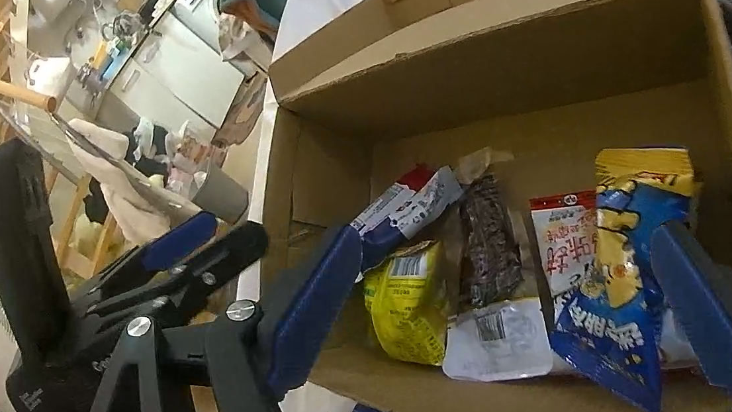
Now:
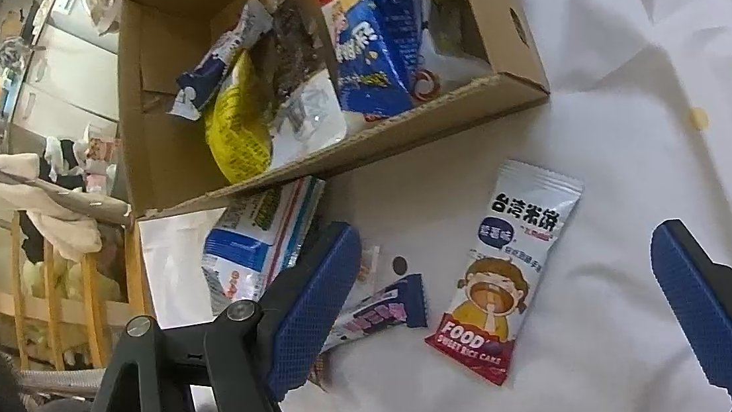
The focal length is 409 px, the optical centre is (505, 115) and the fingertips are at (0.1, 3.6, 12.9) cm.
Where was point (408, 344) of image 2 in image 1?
out of view
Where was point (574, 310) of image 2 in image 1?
out of view
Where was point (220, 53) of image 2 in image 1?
[399, 221]
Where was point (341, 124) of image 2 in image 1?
[547, 361]
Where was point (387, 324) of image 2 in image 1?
out of view
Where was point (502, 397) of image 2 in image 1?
out of view
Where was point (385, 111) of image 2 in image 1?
[617, 388]
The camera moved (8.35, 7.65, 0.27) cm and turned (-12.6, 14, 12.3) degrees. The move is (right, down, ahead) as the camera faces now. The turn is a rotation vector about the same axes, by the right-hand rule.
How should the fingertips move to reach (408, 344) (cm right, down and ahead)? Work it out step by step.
Same point in image 1: out of view, so can't triangulate
Depth by eye: about 18.7 cm
Right of the camera: about -5.1 cm
Down from the camera: about 12.1 cm
From the fingertips = (right, down, depth) - fingertips = (-5.1, 12.1, 18.7) - (0.1, 3.6, 12.9) = (-5.2, 8.5, 5.8) cm
Is that point where the fingertips would close? no
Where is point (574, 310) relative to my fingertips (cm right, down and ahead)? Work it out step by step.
Same point in image 1: out of view, so can't triangulate
Depth by eye: about 16.5 cm
Right of the camera: about 3.1 cm
Down from the camera: about 8.7 cm
From the fingertips = (right, down, depth) - fingertips = (3.1, 8.7, 16.5) - (0.1, 3.6, 12.9) = (3.0, 5.1, 3.6) cm
Is that point where the fingertips would close? no
